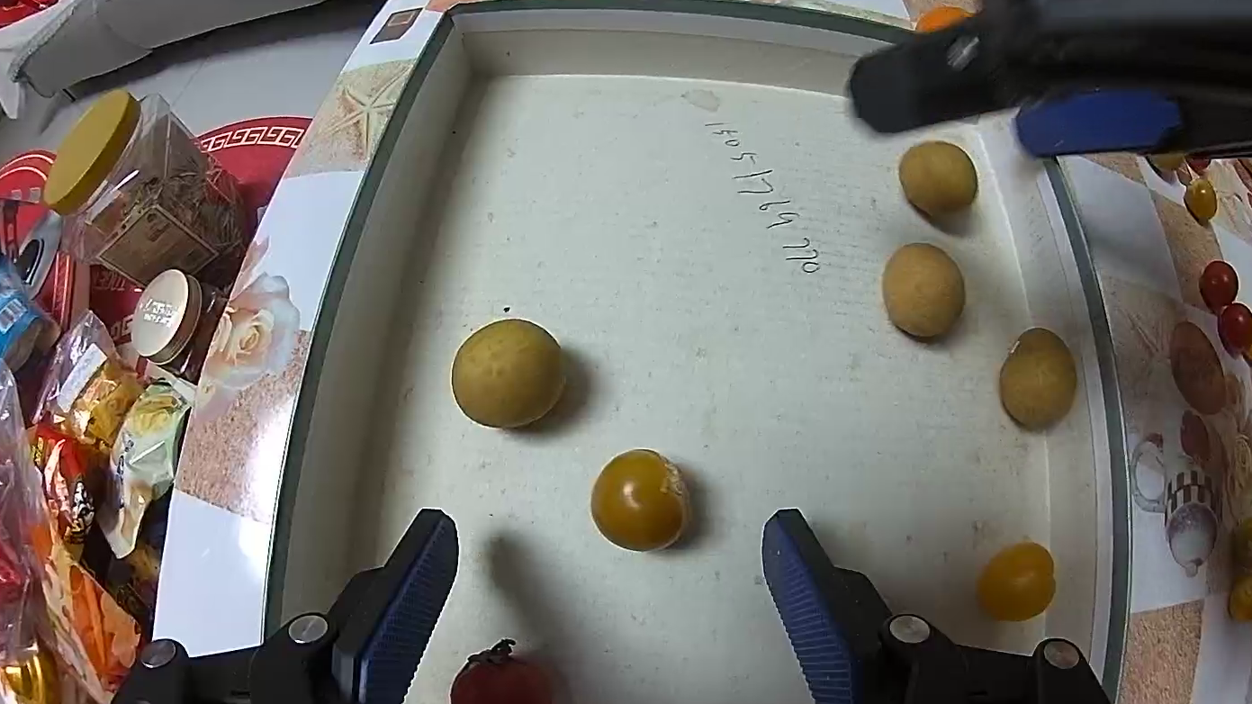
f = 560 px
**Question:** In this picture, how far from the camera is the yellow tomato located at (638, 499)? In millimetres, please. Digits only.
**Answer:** 115

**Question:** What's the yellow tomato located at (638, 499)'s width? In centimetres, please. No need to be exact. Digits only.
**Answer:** 2

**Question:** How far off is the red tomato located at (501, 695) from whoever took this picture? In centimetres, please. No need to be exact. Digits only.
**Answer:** 10

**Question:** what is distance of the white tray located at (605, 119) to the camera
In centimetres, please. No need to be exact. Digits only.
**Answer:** 18

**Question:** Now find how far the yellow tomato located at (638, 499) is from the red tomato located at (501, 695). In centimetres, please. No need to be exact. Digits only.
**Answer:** 5

